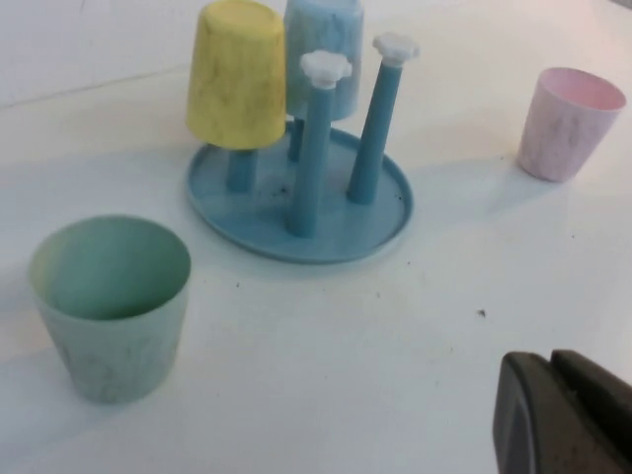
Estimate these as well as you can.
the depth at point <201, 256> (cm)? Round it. 44 centimetres
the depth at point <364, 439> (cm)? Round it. 35 centimetres
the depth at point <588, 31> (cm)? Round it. 92 centimetres
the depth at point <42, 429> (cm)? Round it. 33 centimetres
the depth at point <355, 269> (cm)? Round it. 46 centimetres
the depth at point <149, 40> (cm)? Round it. 62 centimetres
